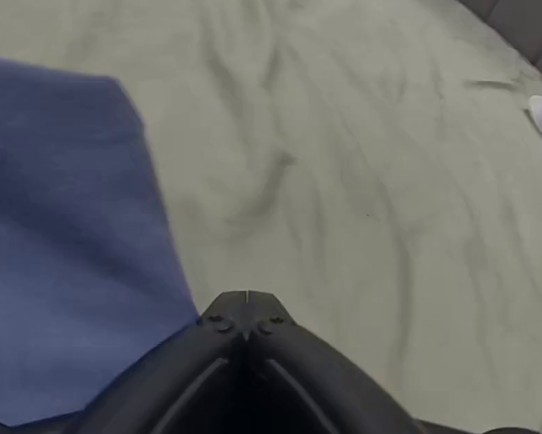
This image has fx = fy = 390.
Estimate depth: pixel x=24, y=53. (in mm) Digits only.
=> 156
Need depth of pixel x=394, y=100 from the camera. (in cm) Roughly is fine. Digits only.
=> 29
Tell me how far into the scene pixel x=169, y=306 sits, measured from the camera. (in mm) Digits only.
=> 121
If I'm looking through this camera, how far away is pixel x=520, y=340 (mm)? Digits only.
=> 183
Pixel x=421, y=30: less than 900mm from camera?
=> Yep.
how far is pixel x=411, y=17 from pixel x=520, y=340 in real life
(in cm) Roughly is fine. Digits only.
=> 46
